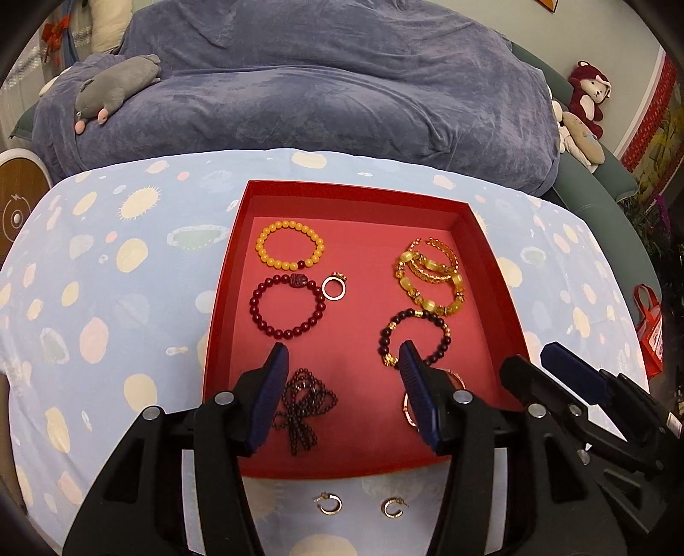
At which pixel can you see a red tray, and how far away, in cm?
(355, 190), 25.1 cm

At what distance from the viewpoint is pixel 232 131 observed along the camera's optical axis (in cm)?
63.0

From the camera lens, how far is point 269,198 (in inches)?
9.81

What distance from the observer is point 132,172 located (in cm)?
29.6

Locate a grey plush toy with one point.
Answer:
(116, 86)

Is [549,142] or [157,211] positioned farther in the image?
[549,142]

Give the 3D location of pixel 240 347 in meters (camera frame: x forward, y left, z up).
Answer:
(0.193, 0.081, -0.055)

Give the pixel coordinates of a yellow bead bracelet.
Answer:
(290,249)

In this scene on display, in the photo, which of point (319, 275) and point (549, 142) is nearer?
point (319, 275)

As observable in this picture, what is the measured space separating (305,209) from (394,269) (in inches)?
4.36

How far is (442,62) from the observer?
807 mm

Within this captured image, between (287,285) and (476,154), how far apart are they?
2.823 feet

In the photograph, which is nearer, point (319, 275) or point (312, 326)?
point (312, 326)

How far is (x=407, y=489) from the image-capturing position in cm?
14.8

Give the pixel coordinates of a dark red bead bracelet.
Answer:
(287, 307)

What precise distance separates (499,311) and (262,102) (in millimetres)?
769

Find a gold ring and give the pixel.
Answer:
(334, 287)

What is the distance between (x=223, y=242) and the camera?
0.248 m

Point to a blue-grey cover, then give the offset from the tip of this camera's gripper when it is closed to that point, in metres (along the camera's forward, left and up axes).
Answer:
[321, 86], offset (0.535, 0.066, 0.637)

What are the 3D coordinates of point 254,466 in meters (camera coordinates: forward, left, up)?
(0.144, 0.063, -0.133)

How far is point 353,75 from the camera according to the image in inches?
30.18

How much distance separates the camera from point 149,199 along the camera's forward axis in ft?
0.876

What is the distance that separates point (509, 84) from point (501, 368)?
1.359m
